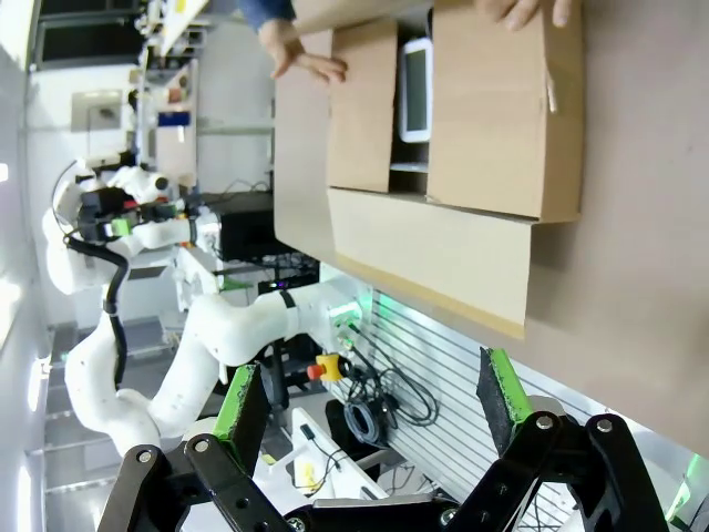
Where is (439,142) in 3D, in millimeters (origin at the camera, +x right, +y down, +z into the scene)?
(90, -141, 412)

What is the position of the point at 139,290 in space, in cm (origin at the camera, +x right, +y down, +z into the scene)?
(-281.2, 21.6, 475.2)

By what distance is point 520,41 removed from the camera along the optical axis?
1.010 feet

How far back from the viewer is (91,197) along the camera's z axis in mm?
545

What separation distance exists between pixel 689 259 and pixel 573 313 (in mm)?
154

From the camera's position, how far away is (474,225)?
0.390m

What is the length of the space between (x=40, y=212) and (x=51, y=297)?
1261 millimetres

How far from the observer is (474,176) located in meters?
0.384

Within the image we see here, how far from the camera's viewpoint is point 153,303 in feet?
16.152

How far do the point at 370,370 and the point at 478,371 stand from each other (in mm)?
303

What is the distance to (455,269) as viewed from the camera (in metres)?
0.431

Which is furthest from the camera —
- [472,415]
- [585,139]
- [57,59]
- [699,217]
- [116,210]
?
[57,59]

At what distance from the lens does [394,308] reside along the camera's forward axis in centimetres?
89.9

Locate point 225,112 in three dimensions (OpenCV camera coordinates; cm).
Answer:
(-127.9, -159.3, 363.3)

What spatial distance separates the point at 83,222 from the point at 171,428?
506 millimetres

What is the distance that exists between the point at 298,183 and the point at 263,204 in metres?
1.339

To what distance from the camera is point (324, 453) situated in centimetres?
107.3

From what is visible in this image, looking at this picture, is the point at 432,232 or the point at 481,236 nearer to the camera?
the point at 481,236

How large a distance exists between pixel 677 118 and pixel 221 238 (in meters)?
1.890

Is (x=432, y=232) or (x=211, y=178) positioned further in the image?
(x=211, y=178)

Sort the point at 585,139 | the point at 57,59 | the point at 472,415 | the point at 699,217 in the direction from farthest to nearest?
the point at 57,59
the point at 472,415
the point at 585,139
the point at 699,217

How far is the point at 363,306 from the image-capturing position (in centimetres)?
98.8
